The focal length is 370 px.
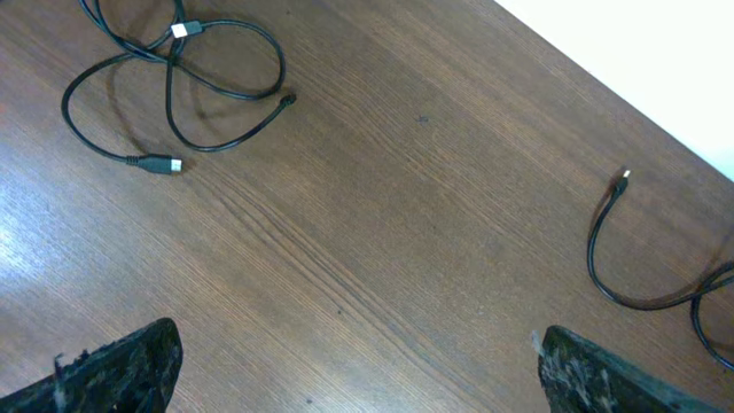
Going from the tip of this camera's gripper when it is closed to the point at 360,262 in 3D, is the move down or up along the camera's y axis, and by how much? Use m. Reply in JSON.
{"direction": "down", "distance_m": 0.028}

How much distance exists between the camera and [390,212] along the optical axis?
42.6 centimetres

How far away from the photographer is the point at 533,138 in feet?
1.500

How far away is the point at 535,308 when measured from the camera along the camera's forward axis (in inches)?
16.70

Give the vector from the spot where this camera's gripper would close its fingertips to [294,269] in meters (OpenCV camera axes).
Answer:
(-0.076, 0.034, 0.312)

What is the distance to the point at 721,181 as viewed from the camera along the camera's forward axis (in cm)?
47.1

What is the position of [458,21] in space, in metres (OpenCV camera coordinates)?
(0.121, -0.236, 0.473)

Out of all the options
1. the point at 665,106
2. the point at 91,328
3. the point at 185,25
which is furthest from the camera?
the point at 665,106

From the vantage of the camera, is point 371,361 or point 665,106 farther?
point 665,106

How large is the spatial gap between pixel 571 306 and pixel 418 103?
0.298 m

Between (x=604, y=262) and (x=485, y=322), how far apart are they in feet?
0.544

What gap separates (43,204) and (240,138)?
218mm

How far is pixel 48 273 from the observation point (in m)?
0.384

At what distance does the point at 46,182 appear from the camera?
39.8cm

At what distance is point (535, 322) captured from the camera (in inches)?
16.60

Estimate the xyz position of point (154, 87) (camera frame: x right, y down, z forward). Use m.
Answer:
(-0.241, -0.136, 0.425)

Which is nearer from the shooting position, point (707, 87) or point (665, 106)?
point (707, 87)

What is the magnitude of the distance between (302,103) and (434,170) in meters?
0.174

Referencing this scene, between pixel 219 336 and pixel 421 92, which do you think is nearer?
pixel 219 336

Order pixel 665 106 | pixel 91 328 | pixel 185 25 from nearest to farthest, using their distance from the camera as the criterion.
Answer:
1. pixel 91 328
2. pixel 185 25
3. pixel 665 106

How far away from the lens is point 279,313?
1.306 ft

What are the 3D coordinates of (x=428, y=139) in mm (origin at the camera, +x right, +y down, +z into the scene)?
(77, -79, 445)

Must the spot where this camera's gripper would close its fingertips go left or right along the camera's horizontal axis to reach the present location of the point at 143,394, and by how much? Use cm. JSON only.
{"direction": "left", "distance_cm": 4.8}

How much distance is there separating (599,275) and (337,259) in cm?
30.9

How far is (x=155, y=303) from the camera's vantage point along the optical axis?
38.9cm

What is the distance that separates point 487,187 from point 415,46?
19.6cm

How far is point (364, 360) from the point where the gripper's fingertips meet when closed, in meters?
0.331
